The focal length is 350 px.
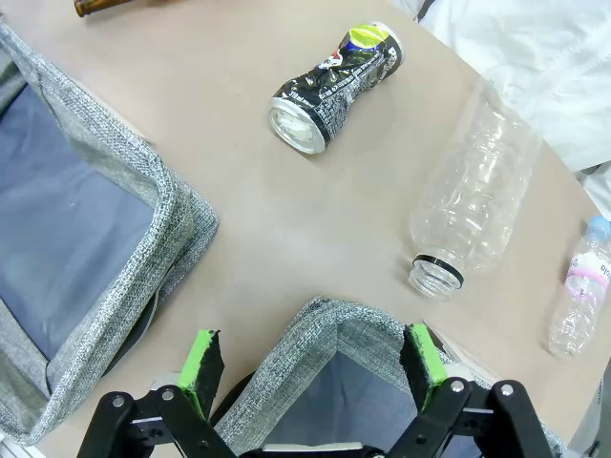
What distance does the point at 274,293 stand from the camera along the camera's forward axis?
26.2 centimetres

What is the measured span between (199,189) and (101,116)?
0.386 ft

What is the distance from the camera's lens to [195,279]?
25.4 cm

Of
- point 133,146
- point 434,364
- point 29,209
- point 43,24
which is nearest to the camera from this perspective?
point 434,364

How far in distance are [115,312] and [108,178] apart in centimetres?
14.1

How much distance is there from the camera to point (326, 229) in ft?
0.905

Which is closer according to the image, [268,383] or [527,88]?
[268,383]

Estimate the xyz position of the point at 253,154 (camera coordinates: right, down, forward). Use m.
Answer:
(-0.042, -0.066, 0.276)

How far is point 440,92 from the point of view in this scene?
1.039 feet

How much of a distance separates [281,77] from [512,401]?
0.297 meters

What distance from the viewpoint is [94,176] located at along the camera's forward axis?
0.816 ft

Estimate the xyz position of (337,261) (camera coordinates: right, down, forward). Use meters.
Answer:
(0.026, 0.021, 0.273)

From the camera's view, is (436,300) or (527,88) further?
(527,88)

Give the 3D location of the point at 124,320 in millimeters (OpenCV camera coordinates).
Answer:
(-106, 50, 180)

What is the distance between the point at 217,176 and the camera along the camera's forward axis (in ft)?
0.882

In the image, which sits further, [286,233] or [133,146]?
[286,233]

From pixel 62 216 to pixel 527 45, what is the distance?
51.7cm

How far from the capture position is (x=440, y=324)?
0.914ft

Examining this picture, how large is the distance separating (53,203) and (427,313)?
13.22 inches

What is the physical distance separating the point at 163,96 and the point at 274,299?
0.201 m

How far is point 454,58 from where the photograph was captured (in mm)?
329

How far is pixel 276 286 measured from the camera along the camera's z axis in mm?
263

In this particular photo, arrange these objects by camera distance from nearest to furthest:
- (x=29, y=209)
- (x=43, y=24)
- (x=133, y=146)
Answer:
1. (x=133, y=146)
2. (x=29, y=209)
3. (x=43, y=24)
